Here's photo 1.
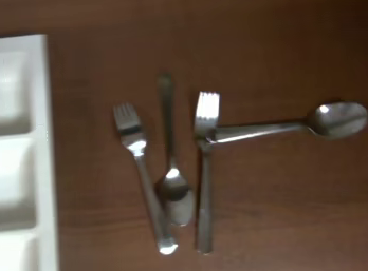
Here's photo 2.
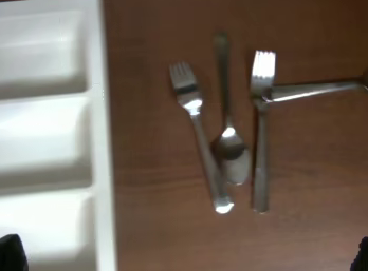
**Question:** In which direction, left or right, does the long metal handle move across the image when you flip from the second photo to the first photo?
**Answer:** left

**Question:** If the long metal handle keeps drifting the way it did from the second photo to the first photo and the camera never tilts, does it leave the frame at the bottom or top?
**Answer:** bottom

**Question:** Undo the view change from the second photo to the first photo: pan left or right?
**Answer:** left

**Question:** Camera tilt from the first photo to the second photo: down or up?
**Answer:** down

